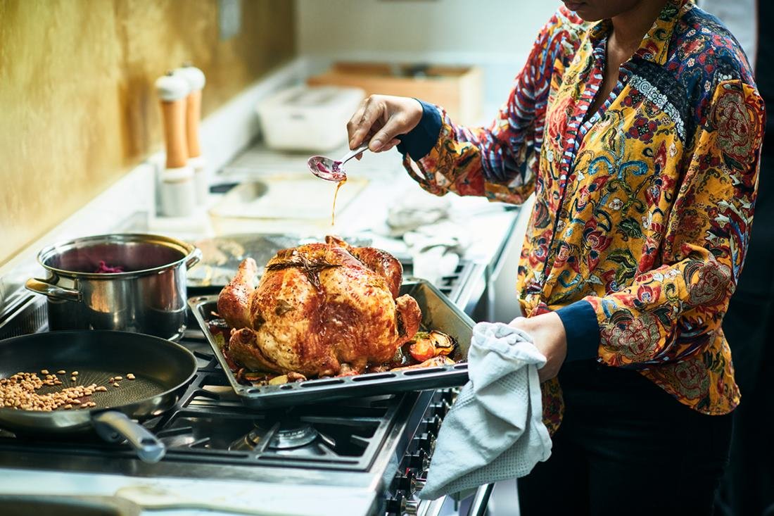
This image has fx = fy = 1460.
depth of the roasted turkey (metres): 2.24
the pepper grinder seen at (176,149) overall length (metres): 0.31
